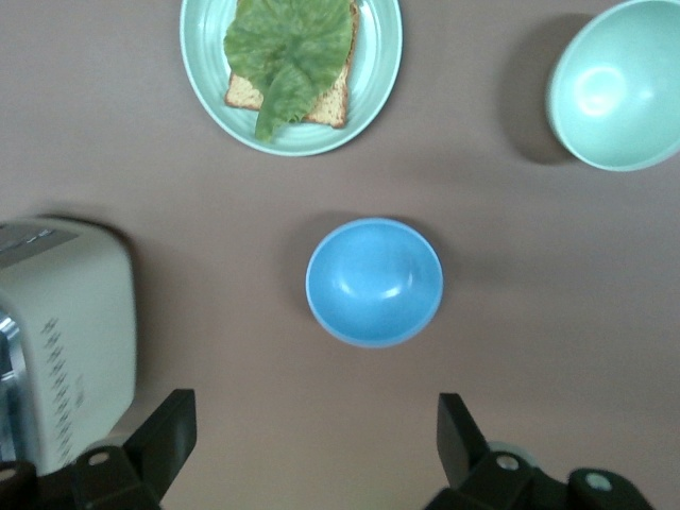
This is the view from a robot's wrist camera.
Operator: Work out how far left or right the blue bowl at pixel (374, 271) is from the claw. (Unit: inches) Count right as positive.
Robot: +1.7
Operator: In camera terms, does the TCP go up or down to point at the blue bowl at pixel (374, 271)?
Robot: up
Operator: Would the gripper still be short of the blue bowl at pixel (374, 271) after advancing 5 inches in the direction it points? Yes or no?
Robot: Yes.
